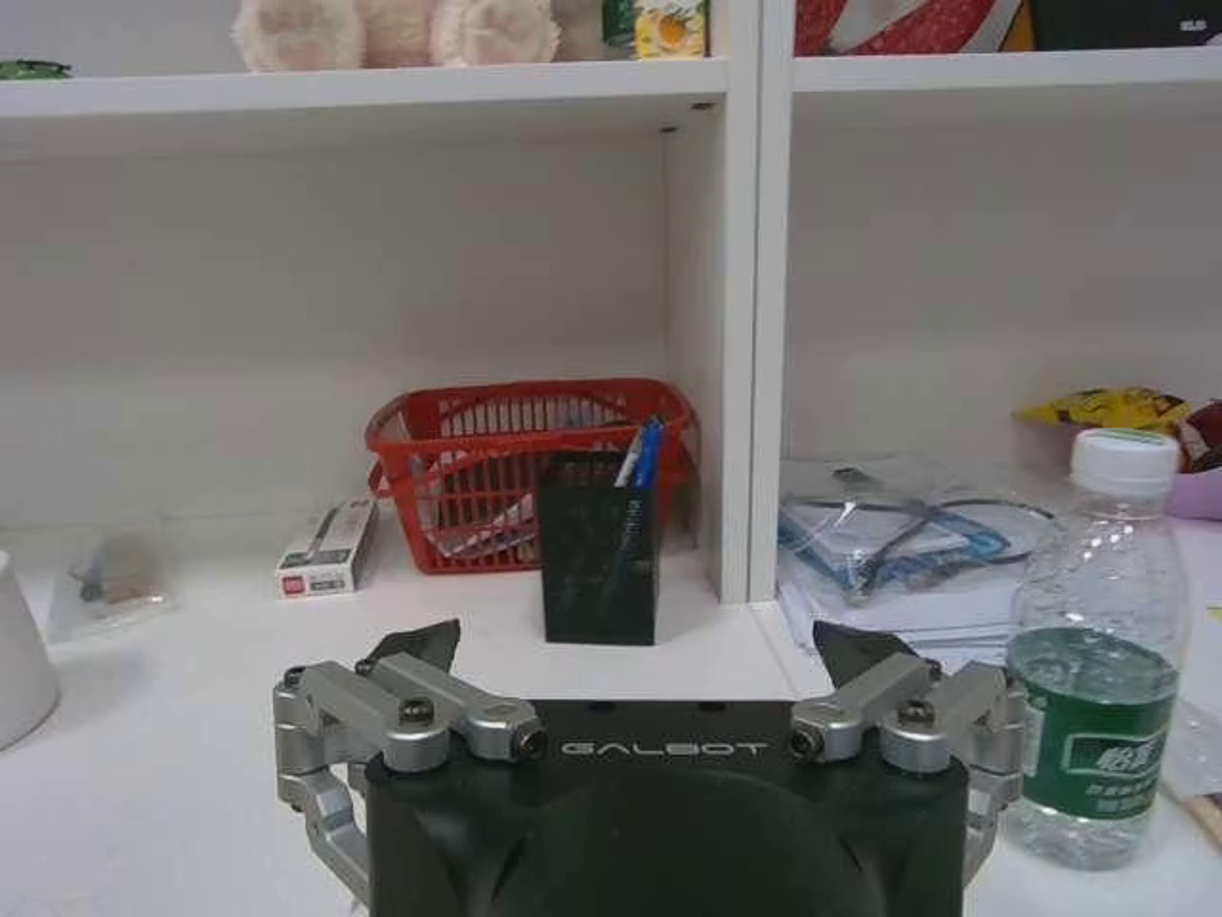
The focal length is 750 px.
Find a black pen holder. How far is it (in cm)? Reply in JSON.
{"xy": [600, 539], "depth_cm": 45.7}
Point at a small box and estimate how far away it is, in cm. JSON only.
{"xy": [325, 558], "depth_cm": 56.9}
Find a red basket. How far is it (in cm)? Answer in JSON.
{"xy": [464, 453], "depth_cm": 53.4}
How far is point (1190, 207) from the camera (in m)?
0.70
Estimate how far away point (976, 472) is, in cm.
75.8
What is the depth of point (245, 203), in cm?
63.7
